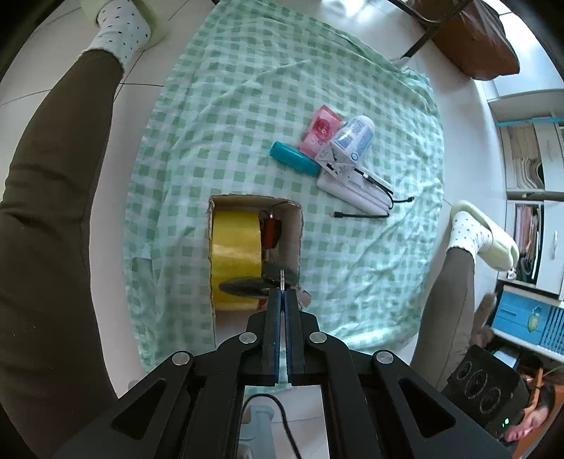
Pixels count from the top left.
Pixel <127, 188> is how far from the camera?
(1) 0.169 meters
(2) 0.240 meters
2

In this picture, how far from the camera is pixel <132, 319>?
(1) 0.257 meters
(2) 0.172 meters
1

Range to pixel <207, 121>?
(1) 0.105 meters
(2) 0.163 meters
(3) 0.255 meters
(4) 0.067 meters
3

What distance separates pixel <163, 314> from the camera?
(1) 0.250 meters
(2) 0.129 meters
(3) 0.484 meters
1

